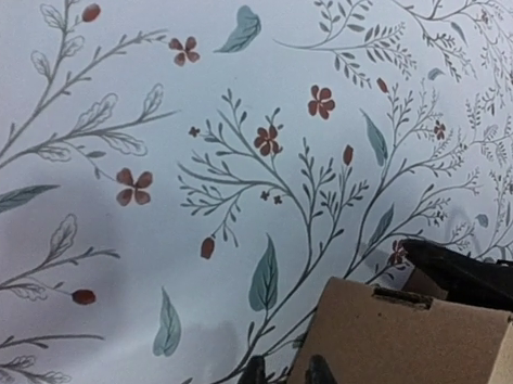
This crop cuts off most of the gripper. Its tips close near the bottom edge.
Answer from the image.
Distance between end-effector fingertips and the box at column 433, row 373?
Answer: About 55 mm.
